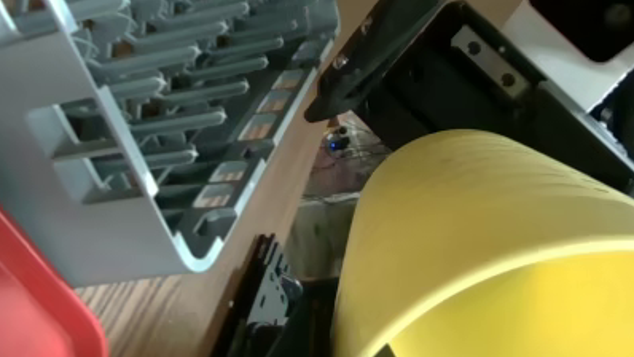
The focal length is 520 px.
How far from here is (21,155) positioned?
0.278 metres

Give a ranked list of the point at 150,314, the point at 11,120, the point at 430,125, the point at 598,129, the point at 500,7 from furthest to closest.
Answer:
the point at 500,7 → the point at 150,314 → the point at 11,120 → the point at 430,125 → the point at 598,129

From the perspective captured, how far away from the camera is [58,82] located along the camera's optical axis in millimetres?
249

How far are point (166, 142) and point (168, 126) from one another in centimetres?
3.8

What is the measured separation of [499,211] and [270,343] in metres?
0.478

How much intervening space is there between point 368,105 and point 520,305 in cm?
12.5

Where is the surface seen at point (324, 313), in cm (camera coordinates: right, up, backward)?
(0.1, -2.3, -9.1)

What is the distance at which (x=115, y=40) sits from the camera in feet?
1.238

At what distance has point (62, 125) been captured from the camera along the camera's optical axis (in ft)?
0.891

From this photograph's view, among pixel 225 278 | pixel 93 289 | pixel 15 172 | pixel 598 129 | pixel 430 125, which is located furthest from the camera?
pixel 225 278

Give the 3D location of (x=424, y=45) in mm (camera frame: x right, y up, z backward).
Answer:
(47, 58, -222)

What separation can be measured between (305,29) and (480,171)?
59.4 centimetres

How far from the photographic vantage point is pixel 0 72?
25.1 cm

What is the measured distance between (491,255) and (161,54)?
330 mm

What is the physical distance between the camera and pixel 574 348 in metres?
0.113

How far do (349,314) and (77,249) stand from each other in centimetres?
27.9

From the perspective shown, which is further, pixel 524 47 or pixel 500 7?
pixel 500 7

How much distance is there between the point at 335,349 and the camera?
78mm

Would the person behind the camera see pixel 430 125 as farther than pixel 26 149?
No

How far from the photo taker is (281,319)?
0.589m

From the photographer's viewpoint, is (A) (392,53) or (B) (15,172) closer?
(A) (392,53)

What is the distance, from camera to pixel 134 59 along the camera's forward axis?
0.360 metres

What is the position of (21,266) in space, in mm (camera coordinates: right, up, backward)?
(-171, -51, -308)
